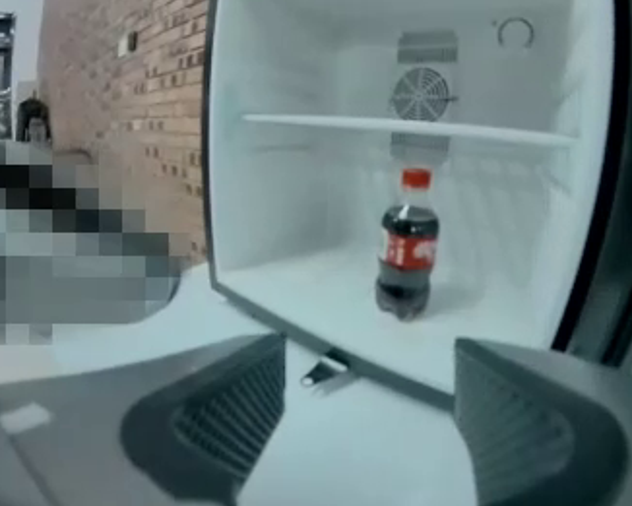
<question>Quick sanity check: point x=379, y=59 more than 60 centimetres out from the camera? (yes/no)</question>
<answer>No</answer>
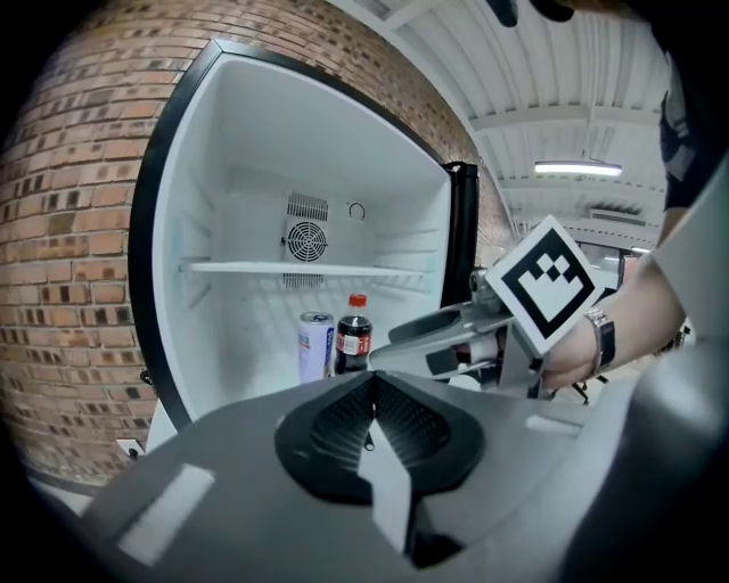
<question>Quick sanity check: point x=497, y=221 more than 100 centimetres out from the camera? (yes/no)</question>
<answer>Yes</answer>
